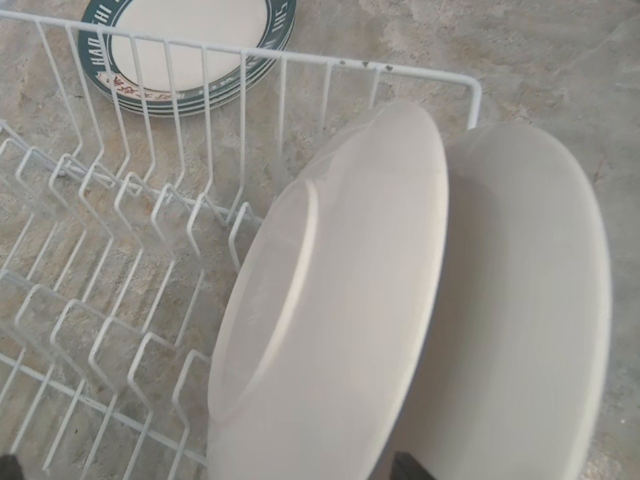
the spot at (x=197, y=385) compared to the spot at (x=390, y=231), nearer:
The spot at (x=390, y=231).
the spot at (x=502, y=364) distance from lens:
132 millimetres.
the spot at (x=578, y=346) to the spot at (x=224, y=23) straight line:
376 millimetres.
